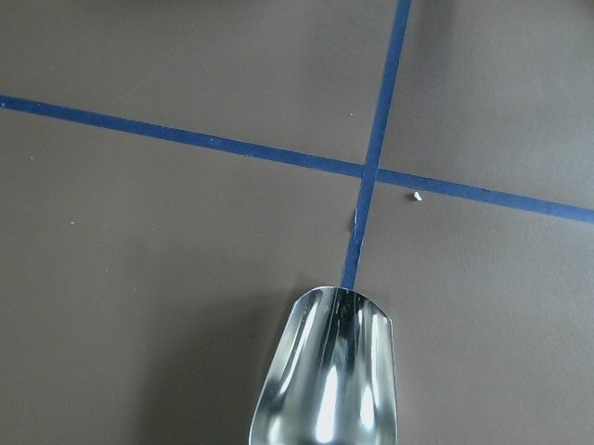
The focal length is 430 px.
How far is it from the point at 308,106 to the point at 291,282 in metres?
0.13

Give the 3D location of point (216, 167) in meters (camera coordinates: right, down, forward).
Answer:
(-0.062, -0.041, 0.326)

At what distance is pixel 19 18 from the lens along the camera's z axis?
0.33 meters

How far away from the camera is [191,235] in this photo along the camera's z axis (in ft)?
1.07

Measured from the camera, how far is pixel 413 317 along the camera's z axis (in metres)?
0.32

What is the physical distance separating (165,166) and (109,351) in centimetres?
14.6

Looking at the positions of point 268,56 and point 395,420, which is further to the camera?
point 268,56

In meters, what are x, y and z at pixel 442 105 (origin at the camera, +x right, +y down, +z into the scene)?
(0.109, -0.088, 0.325)

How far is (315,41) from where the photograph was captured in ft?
1.08

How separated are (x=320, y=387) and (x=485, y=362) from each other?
12.7 cm

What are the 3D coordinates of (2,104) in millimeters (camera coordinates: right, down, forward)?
(-229, -90, 330)

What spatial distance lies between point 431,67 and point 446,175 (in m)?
0.08

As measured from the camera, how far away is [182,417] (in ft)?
1.05

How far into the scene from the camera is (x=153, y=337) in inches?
12.69

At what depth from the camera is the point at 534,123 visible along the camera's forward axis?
32.4cm

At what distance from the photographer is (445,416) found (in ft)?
1.04

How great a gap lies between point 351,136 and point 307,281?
0.375ft

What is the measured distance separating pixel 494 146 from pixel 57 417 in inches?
15.24

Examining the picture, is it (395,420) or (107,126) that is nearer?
(395,420)

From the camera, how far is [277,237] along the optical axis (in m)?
0.32
